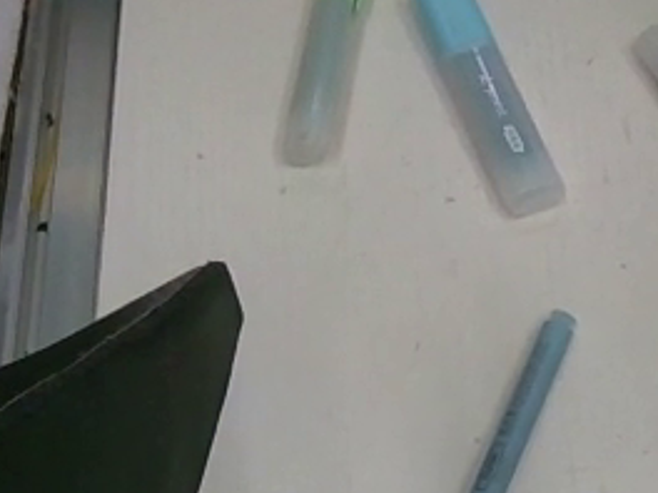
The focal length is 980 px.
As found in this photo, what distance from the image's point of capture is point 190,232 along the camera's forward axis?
39.0 cm

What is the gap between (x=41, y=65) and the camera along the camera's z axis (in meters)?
0.441

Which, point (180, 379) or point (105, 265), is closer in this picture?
point (180, 379)

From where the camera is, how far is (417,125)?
1.311 ft

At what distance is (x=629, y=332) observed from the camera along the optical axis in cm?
34.8

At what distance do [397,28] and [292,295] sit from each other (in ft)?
0.426

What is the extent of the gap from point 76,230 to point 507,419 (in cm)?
18.3

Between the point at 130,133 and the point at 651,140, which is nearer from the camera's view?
the point at 651,140

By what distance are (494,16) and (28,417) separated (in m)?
0.358

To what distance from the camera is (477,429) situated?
13.42 inches

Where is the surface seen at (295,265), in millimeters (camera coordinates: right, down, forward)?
(-12, 7, 378)

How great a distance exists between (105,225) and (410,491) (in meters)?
0.157

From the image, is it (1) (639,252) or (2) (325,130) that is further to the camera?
(2) (325,130)

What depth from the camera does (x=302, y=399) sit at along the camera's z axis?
13.96 inches

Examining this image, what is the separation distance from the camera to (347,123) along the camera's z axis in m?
0.404

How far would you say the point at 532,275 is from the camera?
363 mm

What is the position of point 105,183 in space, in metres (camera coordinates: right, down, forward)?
(-0.087, -0.026, 0.408)

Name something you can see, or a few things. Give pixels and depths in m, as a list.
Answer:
- slim blue pen (507, 459): 0.328 m
